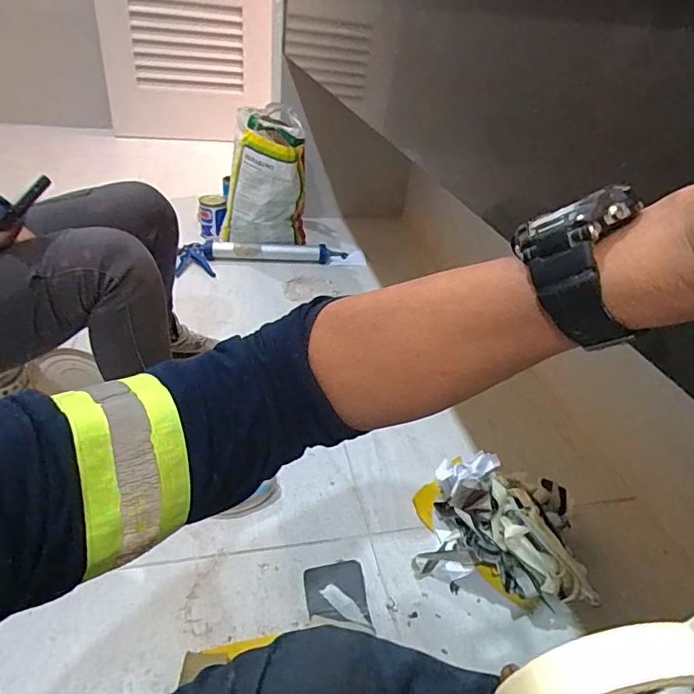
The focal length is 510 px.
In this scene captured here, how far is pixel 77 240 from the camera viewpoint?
0.71m

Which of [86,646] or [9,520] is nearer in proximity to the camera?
[9,520]

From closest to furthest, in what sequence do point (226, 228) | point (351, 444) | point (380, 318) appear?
point (380, 318), point (351, 444), point (226, 228)

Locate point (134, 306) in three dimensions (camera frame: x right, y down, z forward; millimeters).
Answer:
(-299, -56, 712)

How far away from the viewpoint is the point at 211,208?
5.928 ft

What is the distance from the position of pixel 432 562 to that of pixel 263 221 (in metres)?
1.24

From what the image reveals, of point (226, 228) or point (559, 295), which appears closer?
point (559, 295)

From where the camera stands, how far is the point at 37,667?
0.66 meters

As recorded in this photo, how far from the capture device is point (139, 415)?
0.830 ft

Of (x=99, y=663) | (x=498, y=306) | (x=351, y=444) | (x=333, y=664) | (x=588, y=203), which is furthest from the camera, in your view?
(x=351, y=444)

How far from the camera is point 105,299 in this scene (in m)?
0.70

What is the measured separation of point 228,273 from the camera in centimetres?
166.9

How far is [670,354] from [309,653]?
455 millimetres

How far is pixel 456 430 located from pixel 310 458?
13.69 inches

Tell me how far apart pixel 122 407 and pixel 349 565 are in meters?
0.66

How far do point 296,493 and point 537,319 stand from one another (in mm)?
794

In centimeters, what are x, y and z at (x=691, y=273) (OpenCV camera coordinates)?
(12.8, -2.7, 18.9)

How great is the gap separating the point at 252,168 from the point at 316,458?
1029 mm

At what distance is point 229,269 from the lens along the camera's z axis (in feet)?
5.48

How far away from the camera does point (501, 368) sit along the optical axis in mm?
258

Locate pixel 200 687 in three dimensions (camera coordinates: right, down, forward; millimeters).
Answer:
(-149, 347, 516)

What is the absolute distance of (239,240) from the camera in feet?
5.63

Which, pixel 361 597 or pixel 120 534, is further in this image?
pixel 361 597
